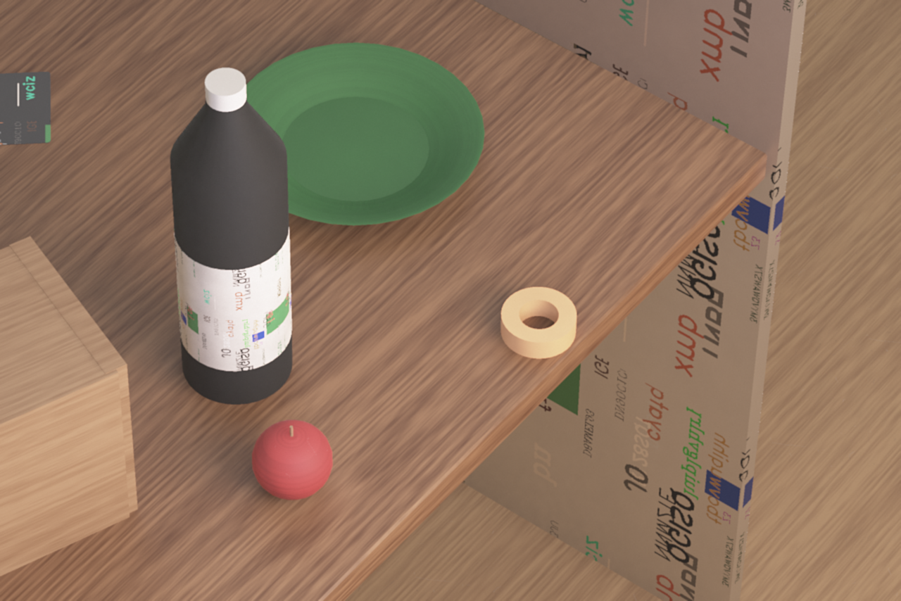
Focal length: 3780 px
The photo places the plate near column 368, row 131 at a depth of 3.19 m.
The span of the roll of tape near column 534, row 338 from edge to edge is 0.06 m.
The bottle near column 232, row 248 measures 0.09 m across.
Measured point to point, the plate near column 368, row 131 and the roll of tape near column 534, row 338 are 0.28 m apart.
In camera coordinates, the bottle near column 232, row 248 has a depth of 2.85 m.
